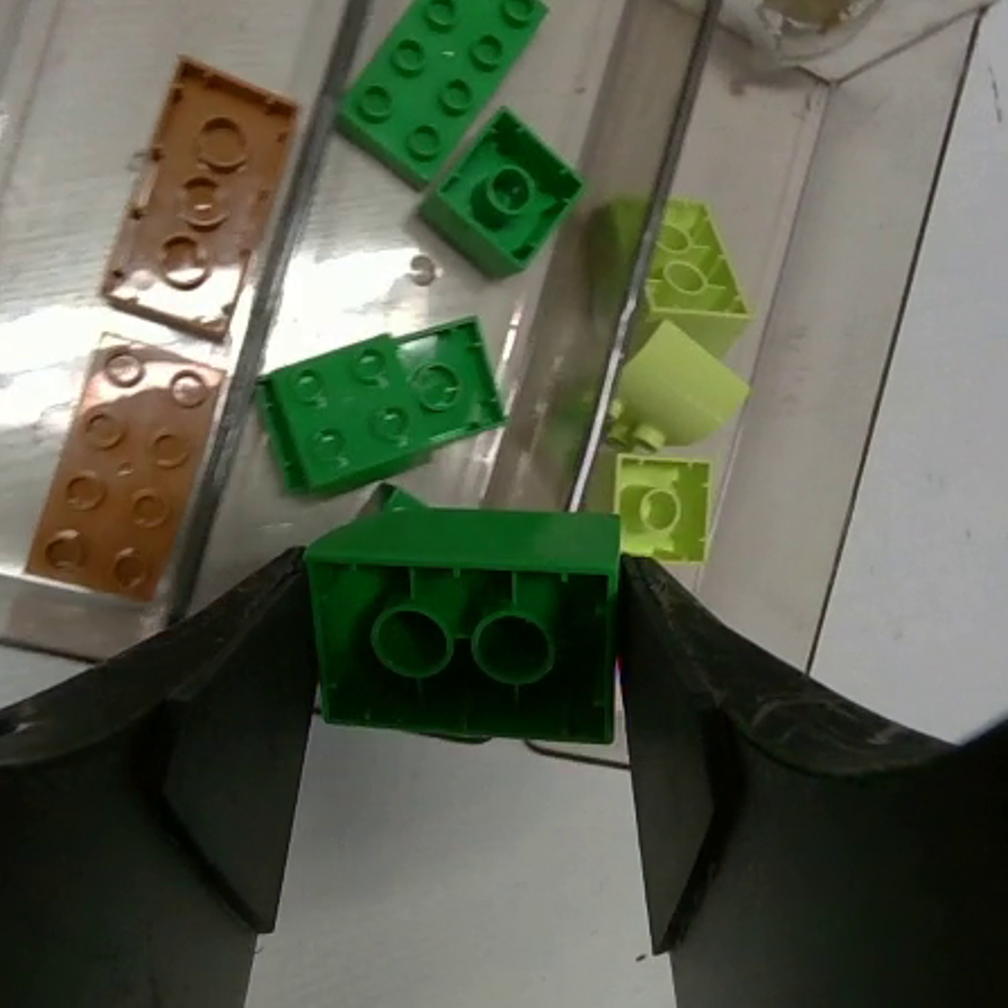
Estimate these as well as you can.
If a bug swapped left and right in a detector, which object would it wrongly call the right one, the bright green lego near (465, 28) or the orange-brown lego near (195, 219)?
the orange-brown lego

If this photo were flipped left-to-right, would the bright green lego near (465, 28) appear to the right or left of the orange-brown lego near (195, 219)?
left

